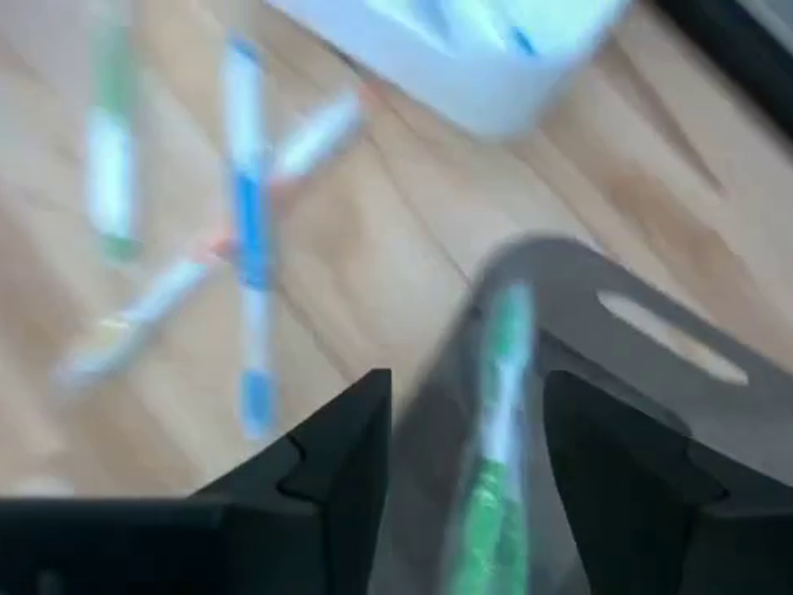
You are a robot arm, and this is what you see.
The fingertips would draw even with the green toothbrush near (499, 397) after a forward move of 11.1 centimeters.
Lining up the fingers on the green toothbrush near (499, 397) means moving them 2.6 centimeters to the right and 6.8 centimeters down.
